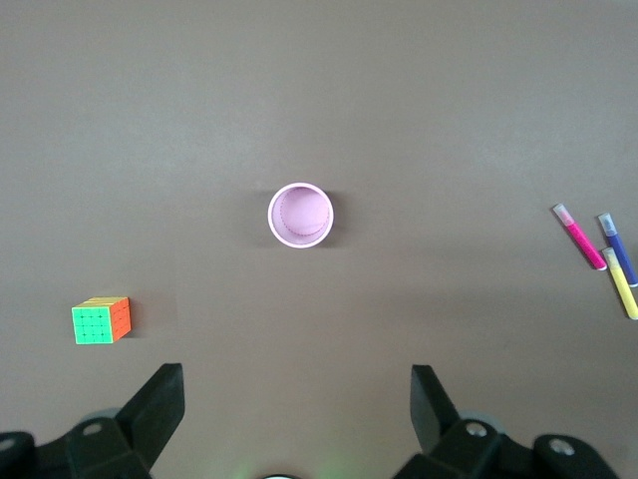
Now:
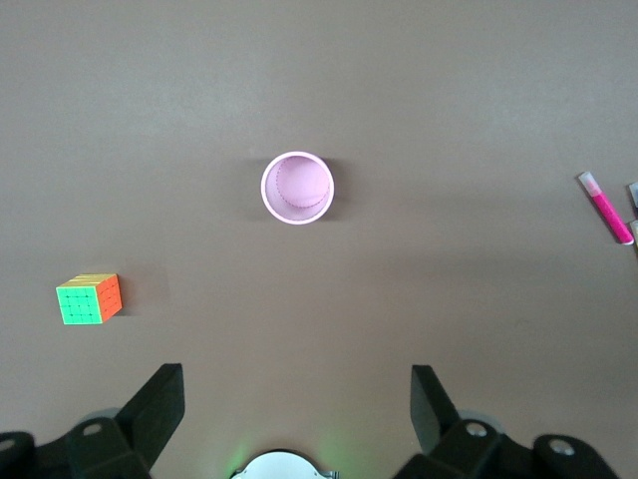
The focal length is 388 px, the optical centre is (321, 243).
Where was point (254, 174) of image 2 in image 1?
[261, 204]
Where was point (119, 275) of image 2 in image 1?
[130, 299]
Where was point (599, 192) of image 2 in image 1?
[572, 222]
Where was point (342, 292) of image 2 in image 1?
[340, 315]
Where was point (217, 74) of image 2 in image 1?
[230, 116]
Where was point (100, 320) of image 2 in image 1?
[111, 340]
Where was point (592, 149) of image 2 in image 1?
[563, 184]
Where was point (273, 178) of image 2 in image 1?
[278, 207]
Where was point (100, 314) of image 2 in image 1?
[111, 334]
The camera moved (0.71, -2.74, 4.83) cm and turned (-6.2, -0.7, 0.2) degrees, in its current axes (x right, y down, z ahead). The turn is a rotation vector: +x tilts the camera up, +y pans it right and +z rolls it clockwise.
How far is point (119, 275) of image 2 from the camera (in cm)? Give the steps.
Same point in image 1: (130, 299)
Lens distortion: small
With the camera's turn undone = (130, 299) rotated by (6.2, 0.7, -0.2) degrees = (138, 257)
Disparity in x = 138 - 119 = 19 px
Pixels from centre = 138 - 321 = -183 px
Depth = (focal length × move right - pixels from centre × move ahead) / disparity = (388 × 0.71 - (-183) × 4.83) / 19 = (275.48 - (-883.89)) / 19 = 1159.37 / 19 = 61.0 cm
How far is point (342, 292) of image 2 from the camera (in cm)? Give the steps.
Same point in image 1: (340, 315)
Lens distortion: small
With the camera's turn undone = (340, 315) rotated by (6.2, 0.7, -0.2) degrees = (345, 272)
Disparity in y = 272 - 292 = -20 px
Pixels from centre = 272 - 243 = 29 px
Depth = (focal length × move down - pixels from centre × move ahead) / disparity = (388 × (-2.74) - 29 × 4.83) / (-20) = (-1063.12 - 140.07) / (-20) = -1203.19 / (-20) = 60.2 cm
